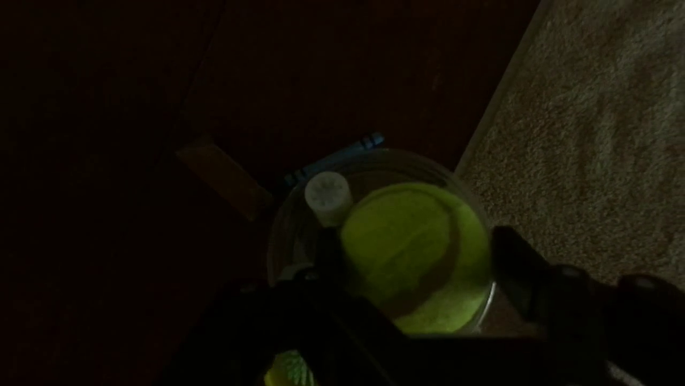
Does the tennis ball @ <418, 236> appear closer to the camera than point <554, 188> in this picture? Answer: Yes.
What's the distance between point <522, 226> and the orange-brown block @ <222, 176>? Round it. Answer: 8 in.
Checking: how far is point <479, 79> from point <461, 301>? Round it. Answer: 7 in.
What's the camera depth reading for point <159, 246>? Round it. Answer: 10 in.
